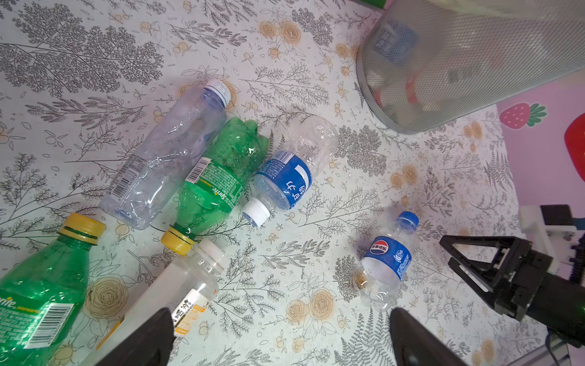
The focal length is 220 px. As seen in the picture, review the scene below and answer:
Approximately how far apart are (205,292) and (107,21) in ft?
1.080

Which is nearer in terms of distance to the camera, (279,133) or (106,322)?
(106,322)

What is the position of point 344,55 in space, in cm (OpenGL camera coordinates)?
(9.8, 22.4, -43.7)

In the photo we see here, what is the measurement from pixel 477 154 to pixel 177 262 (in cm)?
66.9

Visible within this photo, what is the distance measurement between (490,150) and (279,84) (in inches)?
22.35

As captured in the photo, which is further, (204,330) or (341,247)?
(341,247)

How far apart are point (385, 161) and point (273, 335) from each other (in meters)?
0.333

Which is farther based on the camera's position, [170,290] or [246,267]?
[246,267]

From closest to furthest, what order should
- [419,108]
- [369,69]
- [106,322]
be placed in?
[106,322], [419,108], [369,69]

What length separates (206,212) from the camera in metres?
0.231

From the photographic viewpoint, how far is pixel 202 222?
23.3 cm

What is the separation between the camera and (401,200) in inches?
16.70

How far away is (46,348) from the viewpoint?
0.538 ft

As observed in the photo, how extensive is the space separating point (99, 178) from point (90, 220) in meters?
0.059

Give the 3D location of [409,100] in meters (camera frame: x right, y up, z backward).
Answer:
(0.195, 0.127, -0.387)

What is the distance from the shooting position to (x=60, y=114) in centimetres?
23.7

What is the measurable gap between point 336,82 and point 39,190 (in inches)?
16.92

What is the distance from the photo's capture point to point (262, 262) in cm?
29.4

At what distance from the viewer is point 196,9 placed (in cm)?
32.9

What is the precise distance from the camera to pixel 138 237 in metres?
0.244

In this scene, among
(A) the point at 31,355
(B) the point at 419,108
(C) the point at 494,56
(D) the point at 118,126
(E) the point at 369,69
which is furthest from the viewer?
(E) the point at 369,69

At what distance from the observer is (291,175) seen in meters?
0.266

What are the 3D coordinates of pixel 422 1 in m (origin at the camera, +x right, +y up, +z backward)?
(0.173, 0.225, -0.315)
